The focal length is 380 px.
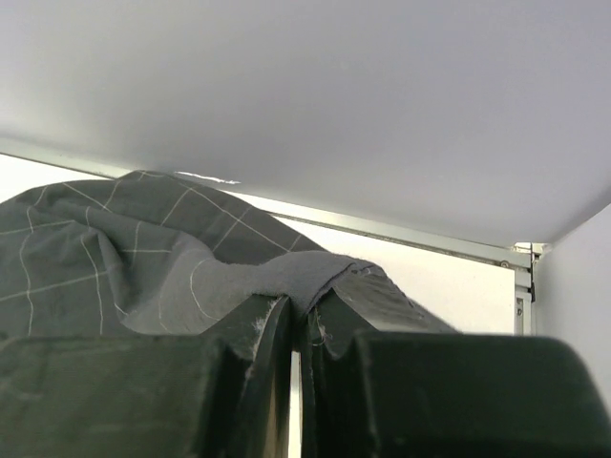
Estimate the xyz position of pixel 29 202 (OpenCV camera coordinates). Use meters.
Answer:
(-0.362, -0.031, 0.490)

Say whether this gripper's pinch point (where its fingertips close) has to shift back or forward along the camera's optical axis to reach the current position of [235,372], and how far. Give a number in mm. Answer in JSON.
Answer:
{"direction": "back", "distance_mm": 116}

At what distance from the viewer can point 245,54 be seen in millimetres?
351

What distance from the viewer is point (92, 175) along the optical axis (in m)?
0.591

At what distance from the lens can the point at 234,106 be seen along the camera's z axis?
0.417 meters

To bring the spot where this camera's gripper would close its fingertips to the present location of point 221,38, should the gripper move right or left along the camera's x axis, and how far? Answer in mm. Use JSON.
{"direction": "left", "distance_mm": 72}

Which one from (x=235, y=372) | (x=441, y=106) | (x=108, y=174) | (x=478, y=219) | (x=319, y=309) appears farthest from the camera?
(x=108, y=174)

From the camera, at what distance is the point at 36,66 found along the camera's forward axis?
0.438m

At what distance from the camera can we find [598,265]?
408 mm

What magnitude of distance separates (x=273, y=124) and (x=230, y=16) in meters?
0.130

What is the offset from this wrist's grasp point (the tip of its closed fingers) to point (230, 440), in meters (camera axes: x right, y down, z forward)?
(-0.004, 0.000, -0.117)

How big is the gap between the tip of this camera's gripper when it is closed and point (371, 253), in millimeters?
383

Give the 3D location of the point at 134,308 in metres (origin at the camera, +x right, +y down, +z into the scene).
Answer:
(-0.190, 0.093, 0.419)

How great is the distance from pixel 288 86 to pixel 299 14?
77 mm

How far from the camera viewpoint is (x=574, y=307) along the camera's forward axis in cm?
43.4

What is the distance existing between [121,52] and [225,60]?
117mm

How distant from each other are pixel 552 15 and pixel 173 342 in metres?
0.333

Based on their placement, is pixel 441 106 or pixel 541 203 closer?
pixel 441 106

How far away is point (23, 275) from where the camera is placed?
1.479 ft

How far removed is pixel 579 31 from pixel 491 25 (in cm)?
5.9

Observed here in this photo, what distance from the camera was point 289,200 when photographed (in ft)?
1.859

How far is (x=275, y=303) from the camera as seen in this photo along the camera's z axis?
9.8 cm

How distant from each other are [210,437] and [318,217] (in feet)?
1.745

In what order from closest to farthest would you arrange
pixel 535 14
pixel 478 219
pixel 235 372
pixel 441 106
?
1. pixel 235 372
2. pixel 535 14
3. pixel 441 106
4. pixel 478 219

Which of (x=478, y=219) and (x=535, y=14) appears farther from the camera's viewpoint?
(x=478, y=219)

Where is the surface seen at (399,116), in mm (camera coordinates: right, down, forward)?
(96, -109, 374)

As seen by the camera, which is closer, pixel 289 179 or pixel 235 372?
pixel 235 372
